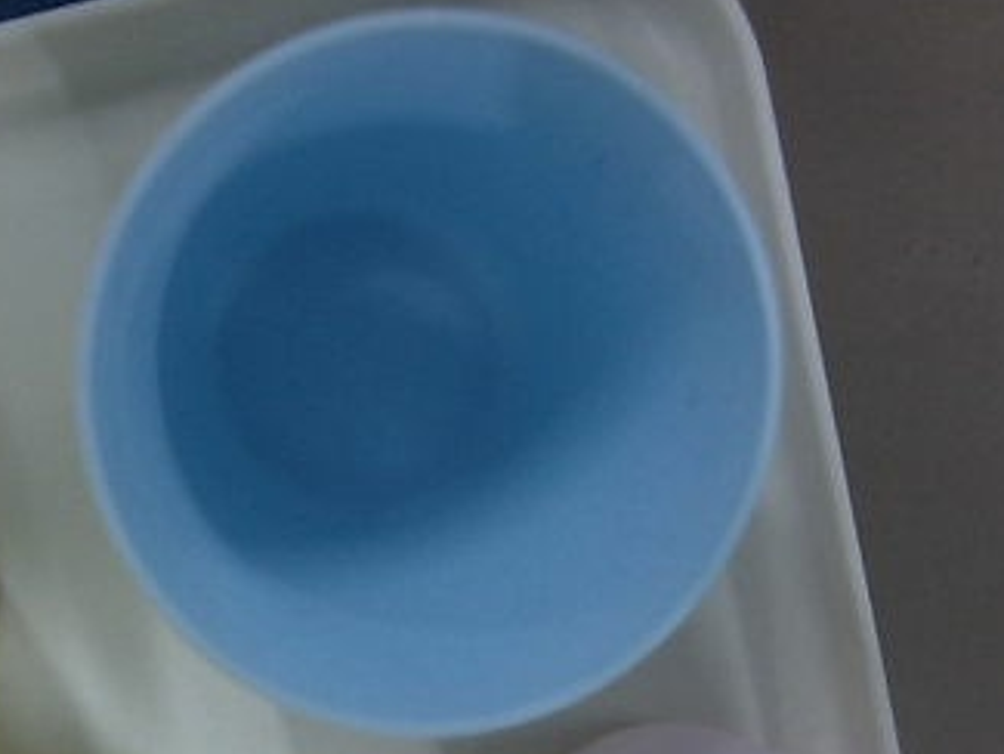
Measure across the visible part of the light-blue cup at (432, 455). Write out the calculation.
Actual span ≈ 7.6 cm
Endpoints: (432, 13), (432, 733)
Span in the image = 733 - 13 = 720 px
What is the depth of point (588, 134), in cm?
16.5
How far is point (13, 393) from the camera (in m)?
0.223
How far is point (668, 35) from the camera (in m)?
0.229
